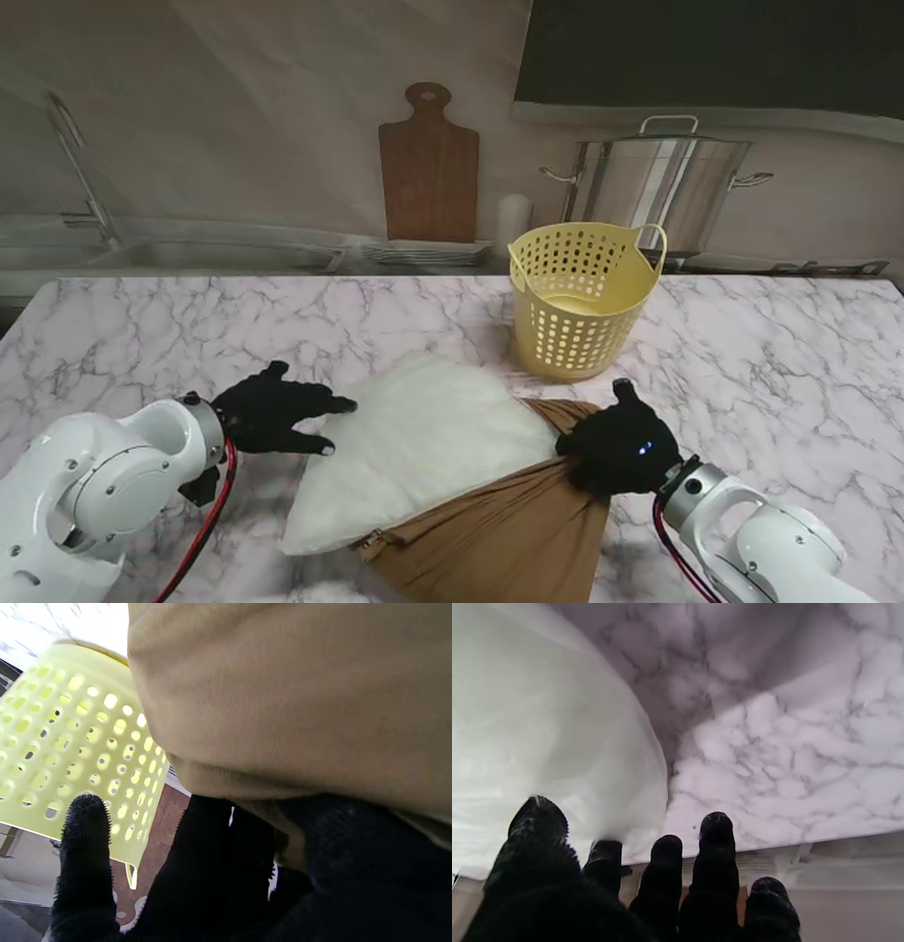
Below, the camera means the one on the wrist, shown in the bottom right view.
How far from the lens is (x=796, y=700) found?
0.21 meters

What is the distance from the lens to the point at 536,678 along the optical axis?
0.482 feet

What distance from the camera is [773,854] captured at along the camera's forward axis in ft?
1.67

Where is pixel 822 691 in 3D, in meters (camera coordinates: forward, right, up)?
(0.209, 0.107, 0.060)

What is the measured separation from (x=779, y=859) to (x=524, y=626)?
1.716ft

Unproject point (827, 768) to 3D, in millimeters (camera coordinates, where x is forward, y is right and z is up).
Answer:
(288, 154, 3)

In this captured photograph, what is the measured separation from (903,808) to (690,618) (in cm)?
36.8

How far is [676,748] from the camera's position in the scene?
260 millimetres

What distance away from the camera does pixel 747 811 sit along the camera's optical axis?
0.37 m

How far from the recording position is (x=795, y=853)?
0.50 metres

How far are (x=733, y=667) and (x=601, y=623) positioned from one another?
9.4cm

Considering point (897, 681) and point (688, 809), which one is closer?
point (897, 681)

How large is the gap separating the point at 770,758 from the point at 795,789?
0.07m

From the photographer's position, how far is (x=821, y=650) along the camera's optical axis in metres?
0.18

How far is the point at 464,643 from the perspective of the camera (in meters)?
0.13

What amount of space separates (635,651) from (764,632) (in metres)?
0.08

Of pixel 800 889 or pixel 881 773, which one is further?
pixel 800 889

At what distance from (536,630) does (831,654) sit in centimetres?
18.5

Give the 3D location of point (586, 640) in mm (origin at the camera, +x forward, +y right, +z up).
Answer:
(159, -58, 83)

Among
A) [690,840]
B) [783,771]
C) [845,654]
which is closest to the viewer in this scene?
[845,654]

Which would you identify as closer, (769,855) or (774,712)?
(774,712)

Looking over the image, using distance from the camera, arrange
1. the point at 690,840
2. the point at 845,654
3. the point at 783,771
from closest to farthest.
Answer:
1. the point at 845,654
2. the point at 783,771
3. the point at 690,840

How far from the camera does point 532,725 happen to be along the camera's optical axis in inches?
6.38
